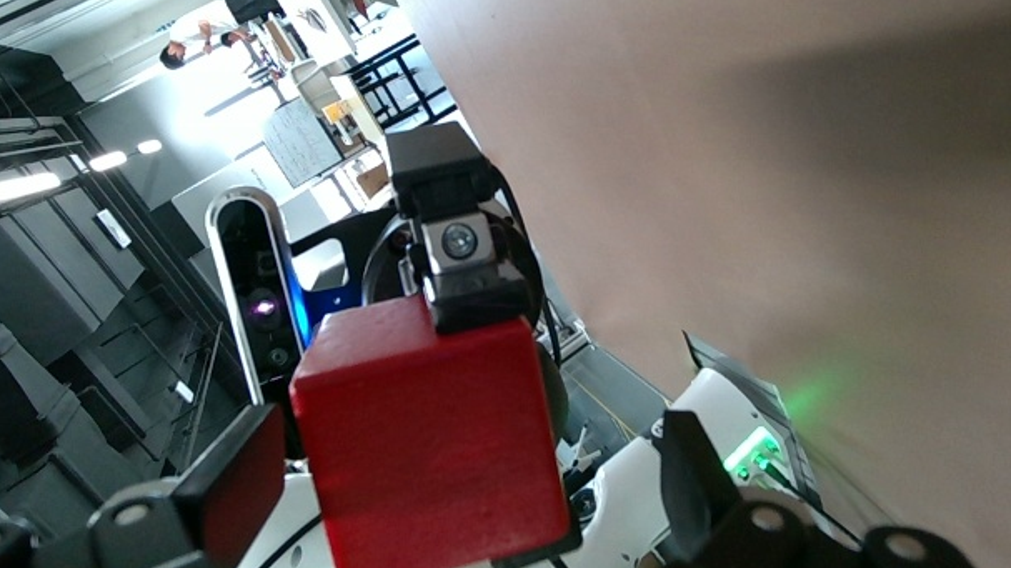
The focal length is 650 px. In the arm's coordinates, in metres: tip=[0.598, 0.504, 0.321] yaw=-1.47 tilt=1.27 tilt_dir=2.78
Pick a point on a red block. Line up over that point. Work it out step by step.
Red block: pixel (423, 427)
Where the gripper would land: (479, 423)
Gap right in the image ≈ -0.006 m
Gap up in the image ≈ 0.014 m
Image right, in the arm's axes = (cos(yaw), sin(yaw)) = (cos(-1.47), sin(-1.47)) = (0.101, -0.995)
Image up, in the arm's axes = (-sin(yaw), cos(yaw)) = (0.995, 0.101)
Move = gap right × image right + gap up × image up = -0.006 × (0.101, -0.995) + 0.014 × (0.995, 0.101) = (0.013, 0.007) m
Goal = tip + move = (0.598, 0.504) + (0.013, 0.007) = (0.611, 0.511) m
Length of the move = √(0.013² + 0.007²) = 0.015 m
Lined up before the move (within 0.02 m)? 0.015 < 0.02, so yes
